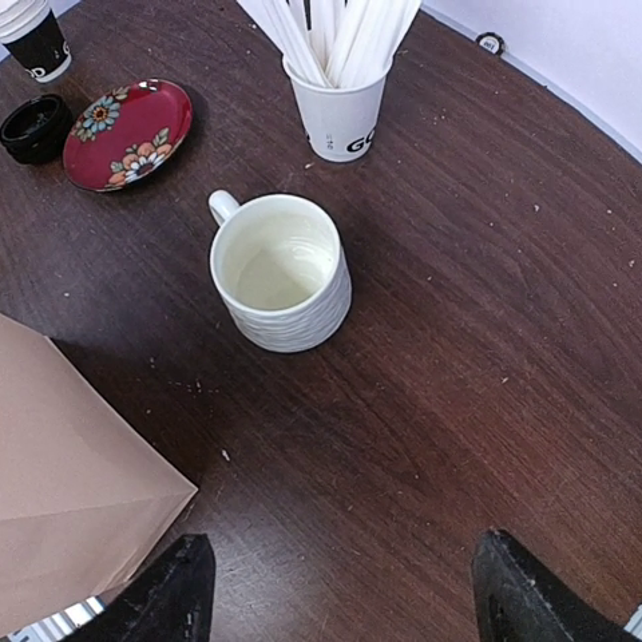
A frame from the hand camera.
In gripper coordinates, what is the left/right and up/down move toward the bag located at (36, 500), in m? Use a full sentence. To line the gripper up with the bag located at (36, 500) in its own frame, it should move 0.127 m left and 0.043 m down.
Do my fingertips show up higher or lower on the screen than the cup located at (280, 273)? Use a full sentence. The fingertips are lower in the frame.
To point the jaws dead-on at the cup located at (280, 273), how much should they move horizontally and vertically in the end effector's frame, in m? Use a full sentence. To line the gripper up with the cup located at (280, 273) in its own frame, it should move 0.048 m left and 0.028 m down.
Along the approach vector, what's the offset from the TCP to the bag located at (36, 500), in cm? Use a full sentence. The fingertips would come level with the bag located at (36, 500) after a forward move of 4.4 cm.
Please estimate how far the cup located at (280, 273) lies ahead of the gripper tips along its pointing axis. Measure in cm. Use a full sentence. The cup located at (280, 273) lies ahead of the gripper tips, along the gripper axis, by 29.1 cm.
